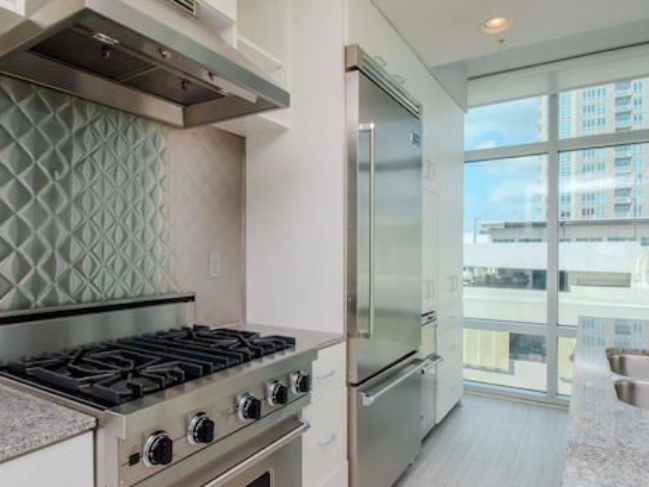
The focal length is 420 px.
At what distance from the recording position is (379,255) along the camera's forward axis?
76.6 inches

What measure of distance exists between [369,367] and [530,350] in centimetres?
246

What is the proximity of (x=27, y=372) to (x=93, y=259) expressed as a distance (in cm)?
50

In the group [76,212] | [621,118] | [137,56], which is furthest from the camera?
[621,118]

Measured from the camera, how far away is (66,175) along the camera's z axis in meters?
1.49

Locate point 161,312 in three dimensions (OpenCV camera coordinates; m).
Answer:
(-0.66, 0.29, 1.74)

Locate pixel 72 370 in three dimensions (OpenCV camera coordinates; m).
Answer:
(-0.67, 0.34, 1.14)

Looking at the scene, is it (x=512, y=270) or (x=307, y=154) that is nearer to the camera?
(x=307, y=154)

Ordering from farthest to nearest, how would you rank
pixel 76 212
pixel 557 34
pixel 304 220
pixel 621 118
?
pixel 621 118 → pixel 557 34 → pixel 304 220 → pixel 76 212

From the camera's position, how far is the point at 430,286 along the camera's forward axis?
8.90ft

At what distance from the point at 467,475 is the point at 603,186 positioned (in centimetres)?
256

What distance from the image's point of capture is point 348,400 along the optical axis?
1.78 m

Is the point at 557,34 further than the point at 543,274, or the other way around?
the point at 543,274

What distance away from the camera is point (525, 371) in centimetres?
369

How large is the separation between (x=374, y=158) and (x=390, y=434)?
4.40ft

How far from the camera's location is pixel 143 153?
1743mm

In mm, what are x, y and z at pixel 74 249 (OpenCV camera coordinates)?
(-858, 26, 1500)

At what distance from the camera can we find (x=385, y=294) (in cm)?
199

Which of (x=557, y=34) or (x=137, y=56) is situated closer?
(x=137, y=56)

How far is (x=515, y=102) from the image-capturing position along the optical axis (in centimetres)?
382

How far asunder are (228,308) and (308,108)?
3.29ft

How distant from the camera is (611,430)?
0.78m

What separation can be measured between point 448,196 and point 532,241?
1.16m
